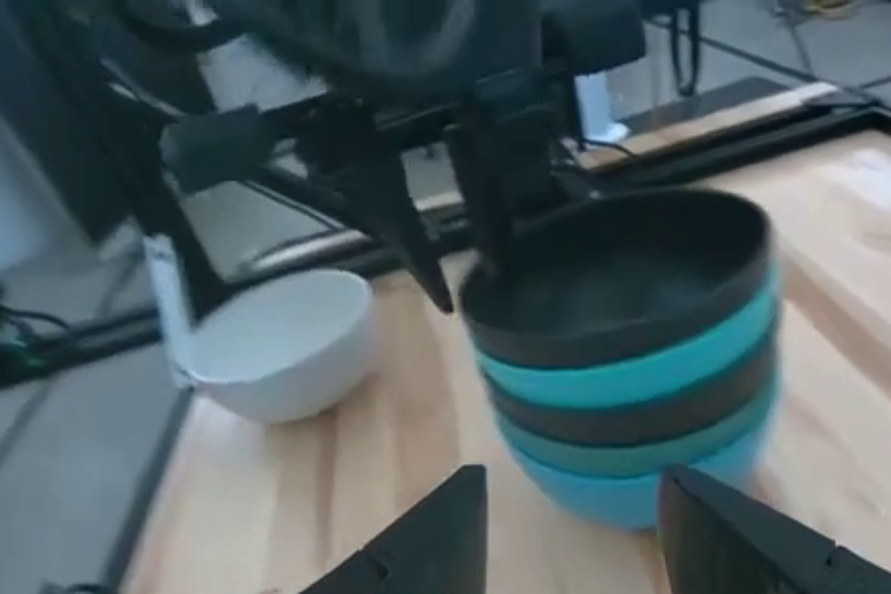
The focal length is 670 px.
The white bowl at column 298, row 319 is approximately 13.9 cm in width.
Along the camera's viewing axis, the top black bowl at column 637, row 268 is 35.3 cm out.
